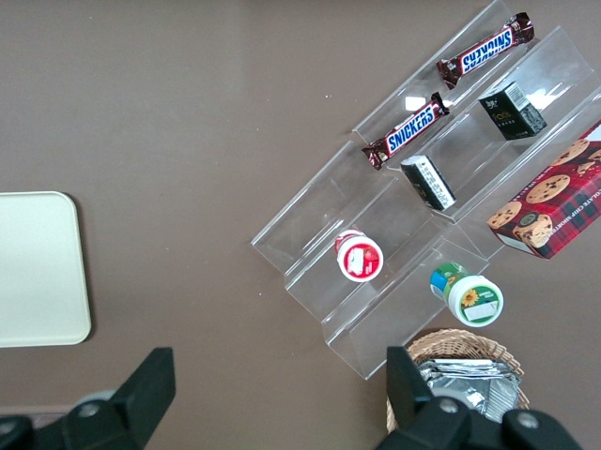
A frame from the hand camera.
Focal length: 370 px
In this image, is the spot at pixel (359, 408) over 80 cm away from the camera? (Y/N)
N
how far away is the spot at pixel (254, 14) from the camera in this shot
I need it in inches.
22.3 in
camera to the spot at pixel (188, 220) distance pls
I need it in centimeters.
60.4 cm
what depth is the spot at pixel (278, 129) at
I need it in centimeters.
58.7 cm
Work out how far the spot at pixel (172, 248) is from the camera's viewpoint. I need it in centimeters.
60.9 cm
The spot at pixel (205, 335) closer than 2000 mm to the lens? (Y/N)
Y
